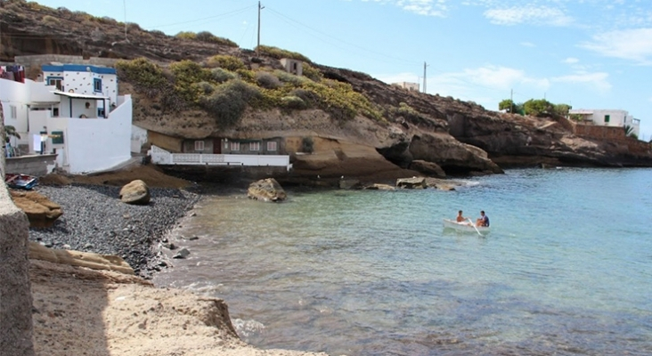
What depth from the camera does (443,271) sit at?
56.2ft

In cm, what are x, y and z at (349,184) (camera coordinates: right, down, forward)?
(183, 52, 3872)

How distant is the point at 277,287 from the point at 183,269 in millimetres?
3420

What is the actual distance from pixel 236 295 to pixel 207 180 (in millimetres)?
24121

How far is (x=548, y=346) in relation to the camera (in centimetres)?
1136

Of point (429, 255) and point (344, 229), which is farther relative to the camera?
point (344, 229)

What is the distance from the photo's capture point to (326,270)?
1661 centimetres

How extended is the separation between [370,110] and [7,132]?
30694 millimetres

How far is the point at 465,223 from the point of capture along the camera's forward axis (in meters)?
24.3

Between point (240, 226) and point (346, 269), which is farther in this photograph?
point (240, 226)

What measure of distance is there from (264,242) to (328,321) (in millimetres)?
8295

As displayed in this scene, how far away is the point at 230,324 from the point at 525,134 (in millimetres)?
70941

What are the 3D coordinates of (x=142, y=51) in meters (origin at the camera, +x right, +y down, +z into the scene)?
(-17.62, -12.16, 47.78)

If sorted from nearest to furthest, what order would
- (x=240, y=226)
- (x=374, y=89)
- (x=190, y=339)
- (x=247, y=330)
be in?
(x=190, y=339)
(x=247, y=330)
(x=240, y=226)
(x=374, y=89)

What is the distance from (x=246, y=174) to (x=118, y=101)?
10483mm

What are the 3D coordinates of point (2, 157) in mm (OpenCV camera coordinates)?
(-5164, -320, 7953)

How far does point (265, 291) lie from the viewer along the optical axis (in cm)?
1430

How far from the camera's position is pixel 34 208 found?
1677 cm

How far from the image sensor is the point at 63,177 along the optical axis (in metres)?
26.6

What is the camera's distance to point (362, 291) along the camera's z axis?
579 inches

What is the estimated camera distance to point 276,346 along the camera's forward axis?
1077cm

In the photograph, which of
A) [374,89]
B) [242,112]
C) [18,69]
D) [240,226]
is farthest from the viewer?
[374,89]

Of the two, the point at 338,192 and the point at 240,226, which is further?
the point at 338,192
